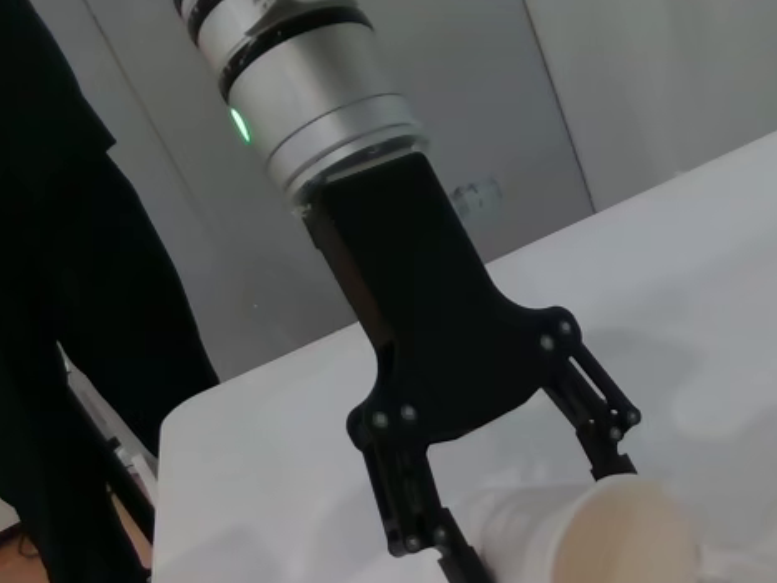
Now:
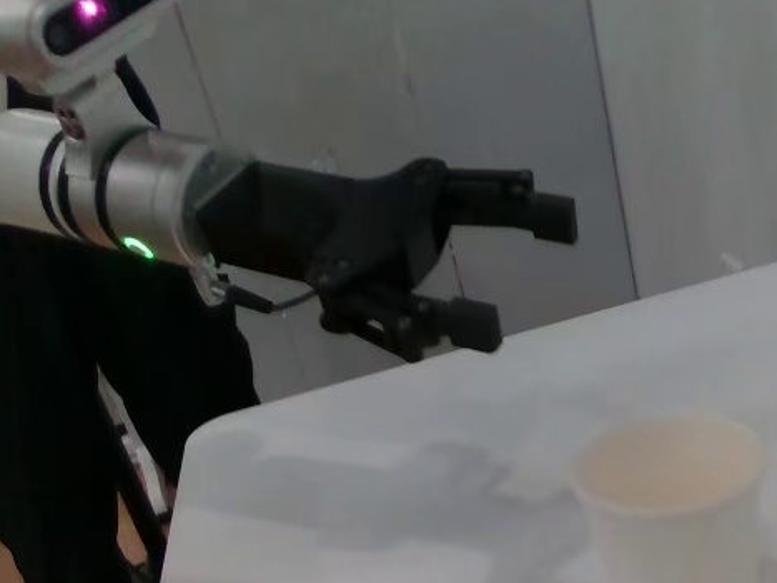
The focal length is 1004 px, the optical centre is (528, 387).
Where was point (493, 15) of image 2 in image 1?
out of view
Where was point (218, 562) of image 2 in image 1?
[205, 531]
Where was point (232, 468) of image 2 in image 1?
[207, 444]
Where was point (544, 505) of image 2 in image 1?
[511, 427]
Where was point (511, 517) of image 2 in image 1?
[480, 443]
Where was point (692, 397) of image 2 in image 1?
[643, 304]
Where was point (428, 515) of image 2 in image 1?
hidden
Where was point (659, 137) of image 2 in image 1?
[597, 66]
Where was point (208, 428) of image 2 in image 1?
[180, 411]
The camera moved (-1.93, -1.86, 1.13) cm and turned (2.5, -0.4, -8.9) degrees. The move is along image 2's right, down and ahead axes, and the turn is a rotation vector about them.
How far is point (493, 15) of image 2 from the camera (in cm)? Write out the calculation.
Same point in image 1: out of view, so can't triangulate
Estimated depth ≈ 192.8 cm
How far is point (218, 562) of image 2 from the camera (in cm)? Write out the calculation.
Same point in image 1: (205, 531)
Lens distortion: small
With the camera's turn undone = (205, 531) rotated by (-2.5, 0.4, 8.9) degrees = (189, 524)
Shift in y = 524 - 562 = -38 px
Pixels from centre = 524 - 387 = 137 px
Depth = (focal length × move down - pixels from centre × move ahead) / shift = (1004 × (-1.86) - 137 × 1.13) / (-38) = (-1867.44 - 154.81) / (-38) = -2022.25 / (-38) = 53.2 cm
